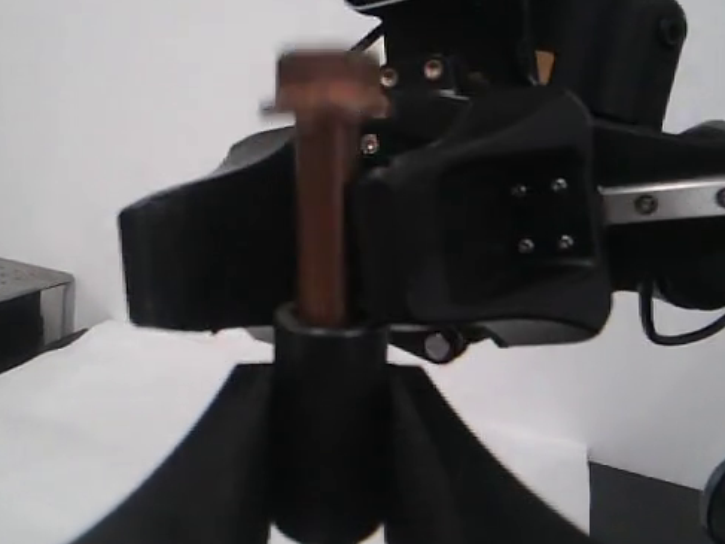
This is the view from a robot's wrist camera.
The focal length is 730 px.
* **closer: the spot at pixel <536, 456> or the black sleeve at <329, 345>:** black sleeve at <329, 345>
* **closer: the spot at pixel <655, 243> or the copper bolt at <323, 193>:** copper bolt at <323, 193>
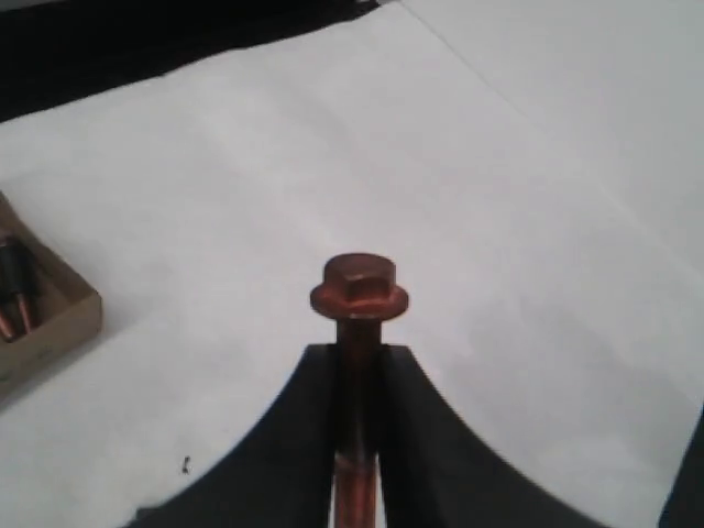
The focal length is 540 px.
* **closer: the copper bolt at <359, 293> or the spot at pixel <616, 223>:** copper bolt at <359, 293>
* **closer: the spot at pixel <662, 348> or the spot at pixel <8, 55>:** spot at pixel <8, 55>
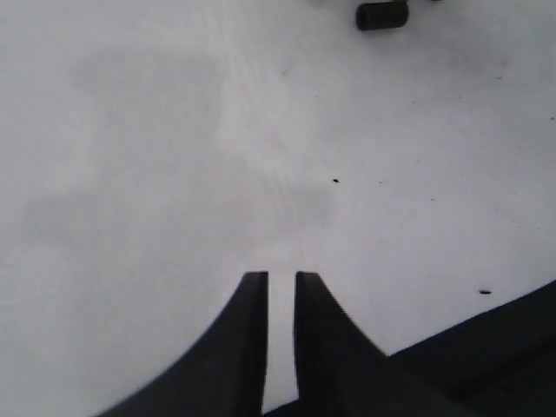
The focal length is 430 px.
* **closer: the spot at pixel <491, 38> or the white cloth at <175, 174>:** white cloth at <175, 174>
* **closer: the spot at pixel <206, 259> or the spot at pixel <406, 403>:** spot at pixel <406, 403>
